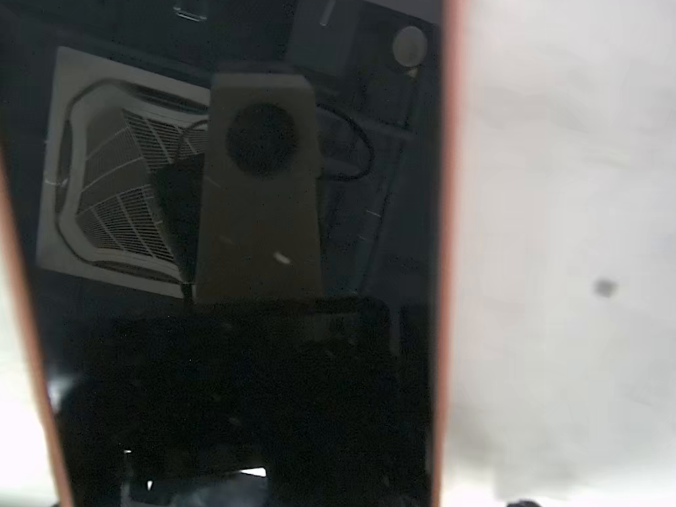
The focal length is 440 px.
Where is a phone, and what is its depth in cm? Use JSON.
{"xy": [209, 54], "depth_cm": 7.1}
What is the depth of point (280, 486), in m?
0.09
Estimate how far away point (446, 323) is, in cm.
9.2
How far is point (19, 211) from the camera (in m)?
0.08
